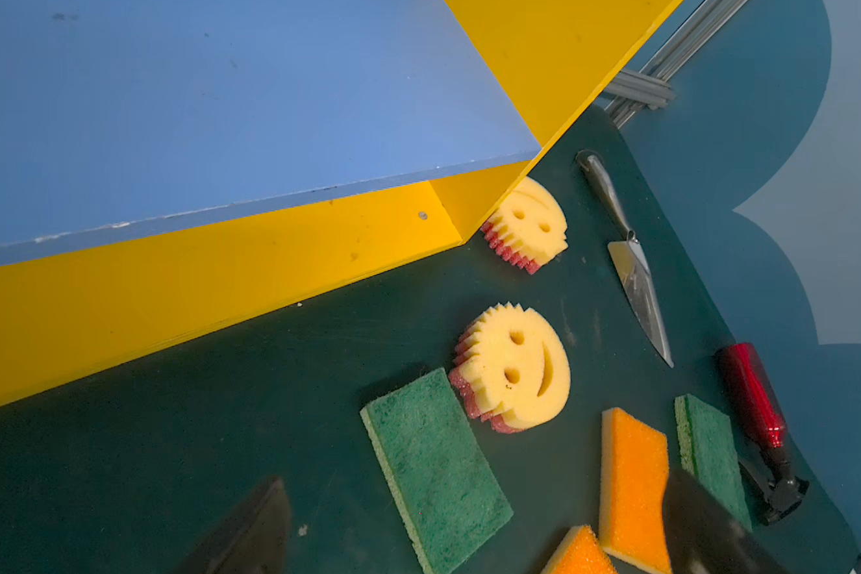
Printed on a clear overhead transparency and flipped over, which side of the orange-topped sponge at <634, 446> would the green sponge at <452, 502> show up on, right or left?
Right.
If this photo were mirrored horizontally, would the orange-topped sponge at <634, 446> appear to the left or right of the green sponge at <452, 502>?
Left.
If pixels are streamed from the bottom row upward, does the orange-topped sponge at <634, 446> arrive before the orange sponge at <590, 562>?
No.
Using screen coordinates where y increases downward, is the dy needed to move a cursor from the orange sponge at <590, 562> to the orange-topped sponge at <634, 446> positive or negative?
Negative.
